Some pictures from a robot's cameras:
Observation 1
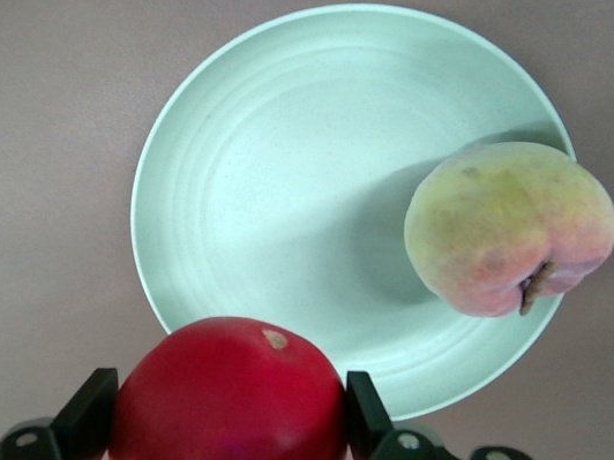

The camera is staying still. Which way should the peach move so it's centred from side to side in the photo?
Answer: left
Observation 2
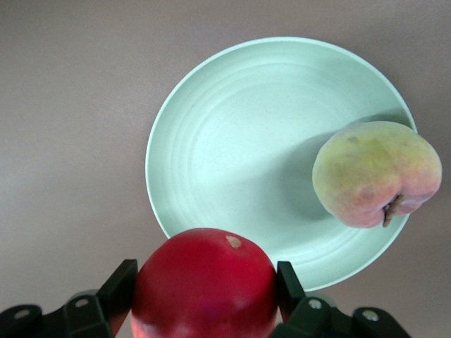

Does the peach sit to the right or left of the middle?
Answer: right
